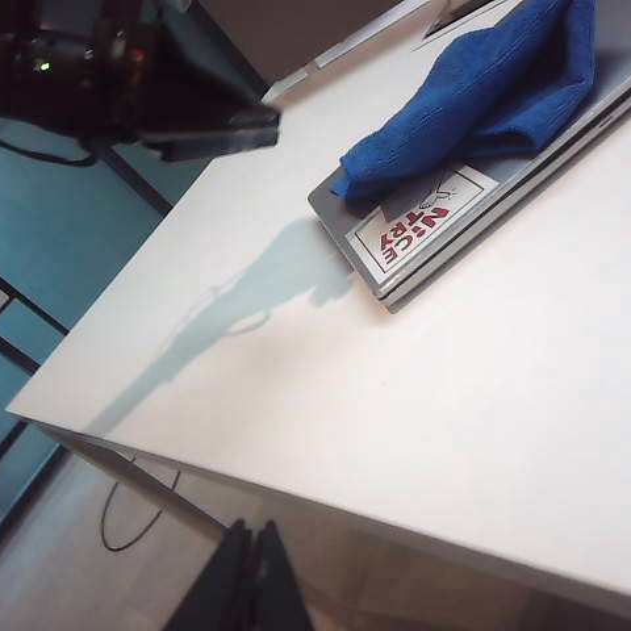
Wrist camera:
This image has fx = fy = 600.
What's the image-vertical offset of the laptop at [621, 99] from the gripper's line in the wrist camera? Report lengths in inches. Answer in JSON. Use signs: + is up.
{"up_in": 0.4}
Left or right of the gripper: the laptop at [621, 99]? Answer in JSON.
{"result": "right"}
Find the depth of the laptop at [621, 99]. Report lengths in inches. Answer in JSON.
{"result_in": 13.0}
